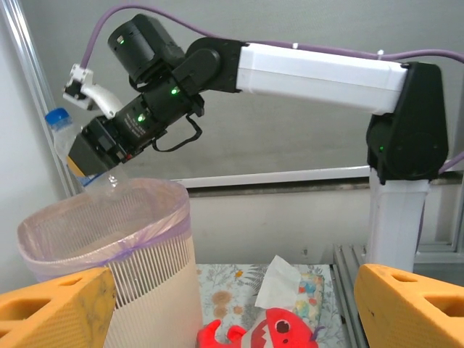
The arm's lateral step to align the jaws with the pale lattice bin at pixel (109, 246) is 6 inches to the left.
Projected onto the approach axis, the distance from the fingertips to the pale lattice bin at pixel (109, 246) comes to 9 inches.
